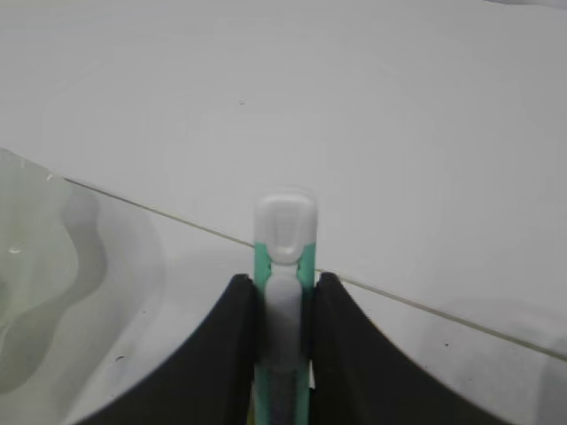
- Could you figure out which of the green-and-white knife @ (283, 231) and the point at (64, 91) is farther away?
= point at (64, 91)
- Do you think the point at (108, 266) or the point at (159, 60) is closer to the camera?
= point at (108, 266)
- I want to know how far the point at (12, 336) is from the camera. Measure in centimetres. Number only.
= 26.6
